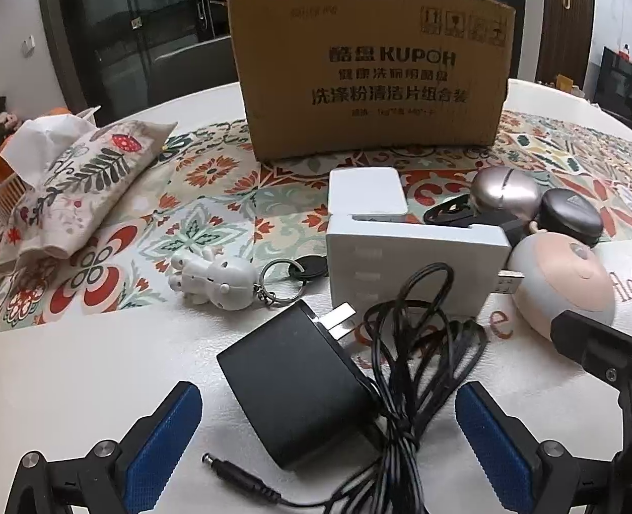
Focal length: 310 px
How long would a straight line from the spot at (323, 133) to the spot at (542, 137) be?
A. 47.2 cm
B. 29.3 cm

B. 29.3 cm

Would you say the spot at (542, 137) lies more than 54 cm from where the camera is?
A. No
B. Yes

A. No

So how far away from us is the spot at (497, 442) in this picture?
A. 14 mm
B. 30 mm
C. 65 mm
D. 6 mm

C. 65 mm

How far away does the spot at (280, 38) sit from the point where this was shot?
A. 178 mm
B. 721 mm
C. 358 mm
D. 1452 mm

A. 178 mm

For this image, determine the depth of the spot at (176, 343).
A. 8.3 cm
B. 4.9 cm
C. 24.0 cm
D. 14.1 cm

D. 14.1 cm

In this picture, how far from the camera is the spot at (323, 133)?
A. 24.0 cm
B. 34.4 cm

A. 24.0 cm

